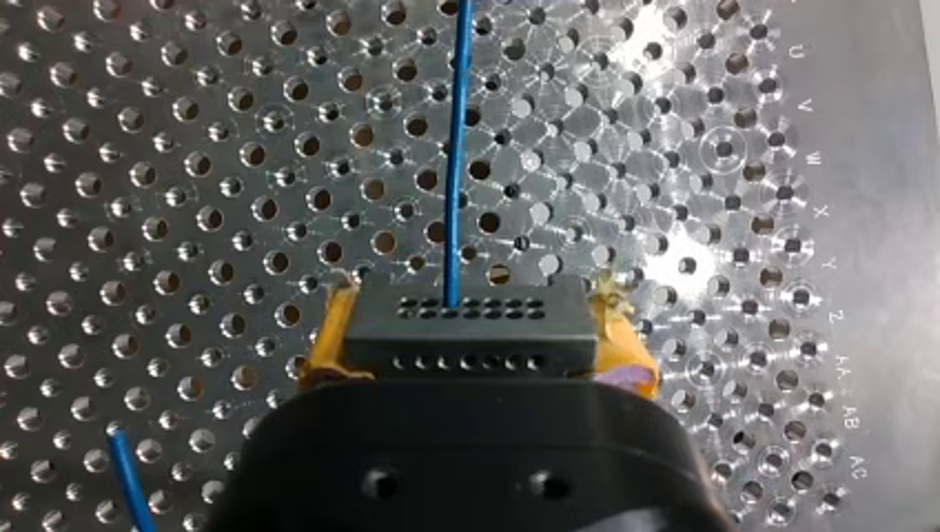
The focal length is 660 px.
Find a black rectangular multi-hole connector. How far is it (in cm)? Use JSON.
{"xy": [517, 329], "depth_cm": 11.0}
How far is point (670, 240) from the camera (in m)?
0.25
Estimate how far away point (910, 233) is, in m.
0.25
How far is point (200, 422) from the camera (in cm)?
24.9
